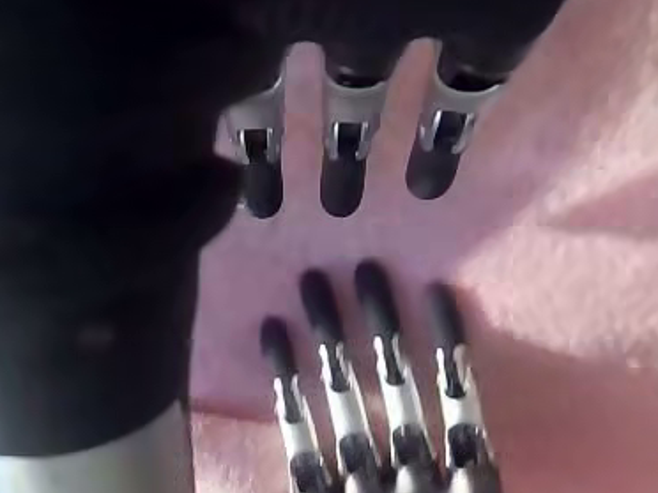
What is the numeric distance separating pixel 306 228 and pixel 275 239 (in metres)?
0.014

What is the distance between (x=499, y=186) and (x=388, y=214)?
0.042m

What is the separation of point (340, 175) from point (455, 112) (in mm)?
49

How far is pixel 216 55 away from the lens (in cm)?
5.4

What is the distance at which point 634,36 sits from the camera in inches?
7.60

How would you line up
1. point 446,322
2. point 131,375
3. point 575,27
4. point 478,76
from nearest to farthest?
point 131,375
point 478,76
point 575,27
point 446,322

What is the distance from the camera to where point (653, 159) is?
0.212m

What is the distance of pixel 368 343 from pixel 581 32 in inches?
5.15

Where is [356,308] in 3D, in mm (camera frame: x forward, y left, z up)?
(235, -12, -27)

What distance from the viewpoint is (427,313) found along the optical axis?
23.2cm

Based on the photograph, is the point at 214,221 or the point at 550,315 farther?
the point at 550,315

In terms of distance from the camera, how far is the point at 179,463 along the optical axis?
0.072m

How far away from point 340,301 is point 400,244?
3.5 centimetres

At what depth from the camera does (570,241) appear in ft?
0.743

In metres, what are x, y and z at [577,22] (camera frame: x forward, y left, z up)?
(0.190, -0.077, 0.069)

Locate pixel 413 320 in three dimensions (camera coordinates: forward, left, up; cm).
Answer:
(23.5, -3.6, -3.3)

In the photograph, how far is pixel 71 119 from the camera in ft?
0.145

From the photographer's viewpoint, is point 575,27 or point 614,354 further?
point 614,354

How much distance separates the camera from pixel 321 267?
231mm

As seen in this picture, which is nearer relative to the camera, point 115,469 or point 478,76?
point 115,469

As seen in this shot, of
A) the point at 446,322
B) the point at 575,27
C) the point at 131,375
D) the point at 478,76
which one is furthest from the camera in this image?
the point at 446,322

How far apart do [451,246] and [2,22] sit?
0.668 ft

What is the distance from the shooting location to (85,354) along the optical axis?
5.5cm
